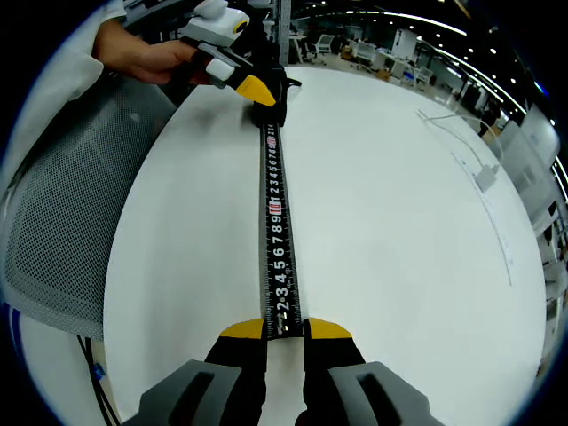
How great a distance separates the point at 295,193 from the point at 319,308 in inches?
4.10

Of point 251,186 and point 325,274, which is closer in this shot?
point 325,274

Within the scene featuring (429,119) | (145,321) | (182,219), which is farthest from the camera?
(429,119)

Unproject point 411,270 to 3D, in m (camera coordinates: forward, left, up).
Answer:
(0.139, -0.112, -0.040)

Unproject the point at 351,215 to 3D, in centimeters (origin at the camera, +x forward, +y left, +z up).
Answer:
(16.3, -5.8, 1.0)

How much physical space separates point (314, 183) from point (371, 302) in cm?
12.2

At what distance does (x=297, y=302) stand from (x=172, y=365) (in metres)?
0.117

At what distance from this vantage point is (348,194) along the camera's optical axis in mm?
174

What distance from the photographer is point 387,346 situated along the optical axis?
4.34 inches

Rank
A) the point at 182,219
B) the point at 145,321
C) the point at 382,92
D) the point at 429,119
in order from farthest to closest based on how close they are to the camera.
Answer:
the point at 382,92, the point at 429,119, the point at 182,219, the point at 145,321

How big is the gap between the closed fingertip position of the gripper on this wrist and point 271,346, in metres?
0.030

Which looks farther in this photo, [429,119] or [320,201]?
[429,119]

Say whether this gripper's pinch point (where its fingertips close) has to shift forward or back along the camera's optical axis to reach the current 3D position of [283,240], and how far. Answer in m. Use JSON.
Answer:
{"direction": "forward", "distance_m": 0.025}

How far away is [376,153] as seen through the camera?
21.4cm

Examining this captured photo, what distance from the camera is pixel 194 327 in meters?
0.115

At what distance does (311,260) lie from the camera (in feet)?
0.470

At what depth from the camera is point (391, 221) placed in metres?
0.161

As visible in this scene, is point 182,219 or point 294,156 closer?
point 182,219

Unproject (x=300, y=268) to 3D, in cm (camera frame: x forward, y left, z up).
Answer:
(14.0, -1.1, -3.2)

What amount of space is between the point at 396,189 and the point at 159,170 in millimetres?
287

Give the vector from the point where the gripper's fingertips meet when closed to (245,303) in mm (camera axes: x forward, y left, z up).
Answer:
(1, 34, 5)

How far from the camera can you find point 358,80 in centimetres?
40.3

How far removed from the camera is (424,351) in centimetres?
10.3

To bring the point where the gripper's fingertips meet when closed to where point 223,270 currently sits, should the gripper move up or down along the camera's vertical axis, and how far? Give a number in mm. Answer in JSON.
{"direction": "up", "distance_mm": 27}

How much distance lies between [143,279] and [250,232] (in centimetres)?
11.1

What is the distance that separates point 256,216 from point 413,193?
0.574 feet

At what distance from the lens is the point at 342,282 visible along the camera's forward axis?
13.5 cm
